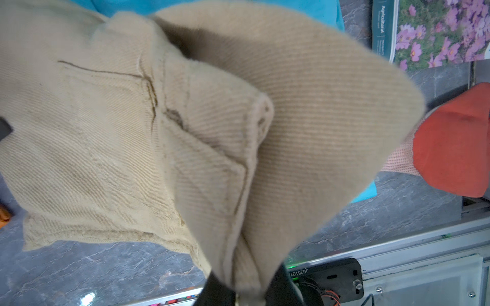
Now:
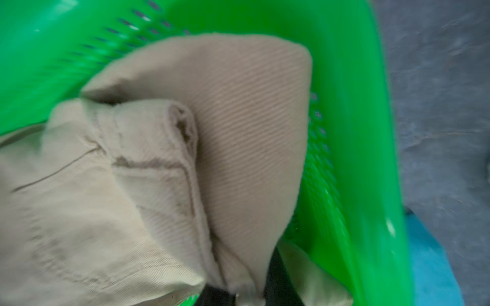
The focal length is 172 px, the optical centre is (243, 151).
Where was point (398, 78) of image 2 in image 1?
out of view
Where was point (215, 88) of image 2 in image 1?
moved
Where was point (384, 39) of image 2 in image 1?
out of view
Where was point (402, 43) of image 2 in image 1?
out of view
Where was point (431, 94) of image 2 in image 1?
out of view
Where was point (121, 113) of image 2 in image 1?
moved
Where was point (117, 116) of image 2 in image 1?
moved
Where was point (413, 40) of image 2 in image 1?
out of view
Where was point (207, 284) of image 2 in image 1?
on the gripper
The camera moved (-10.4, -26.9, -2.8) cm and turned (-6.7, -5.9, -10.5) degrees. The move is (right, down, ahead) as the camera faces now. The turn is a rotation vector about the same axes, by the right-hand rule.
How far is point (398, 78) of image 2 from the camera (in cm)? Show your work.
Same point in image 1: out of view, so can't triangulate
Depth by eye ≈ 12.8 cm
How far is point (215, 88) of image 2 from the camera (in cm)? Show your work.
Same point in image 1: it moved, so can't triangulate
Depth by eye ≈ 7.0 cm
